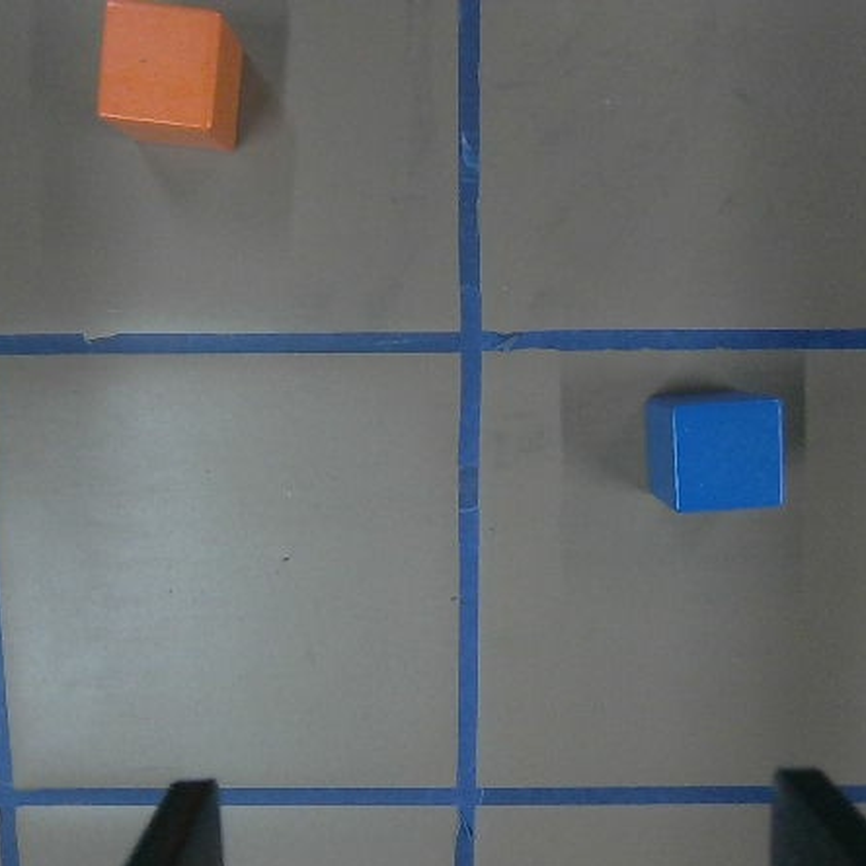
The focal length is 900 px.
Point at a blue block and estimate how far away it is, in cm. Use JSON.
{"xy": [716, 443], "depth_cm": 40.4}
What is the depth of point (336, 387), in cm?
44.9
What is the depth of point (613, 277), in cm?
44.1
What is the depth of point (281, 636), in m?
0.467
